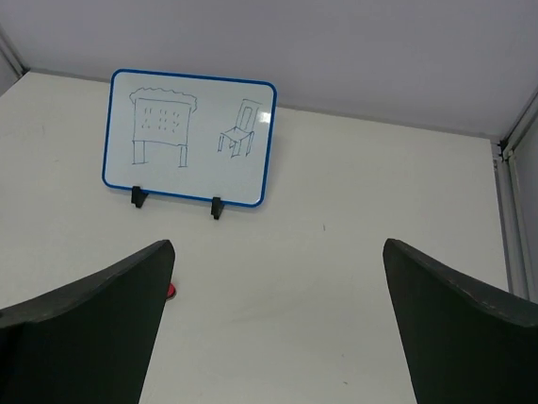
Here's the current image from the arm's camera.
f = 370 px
* **the whiteboard at [189, 135] tip-to-tip length (m):** 0.30
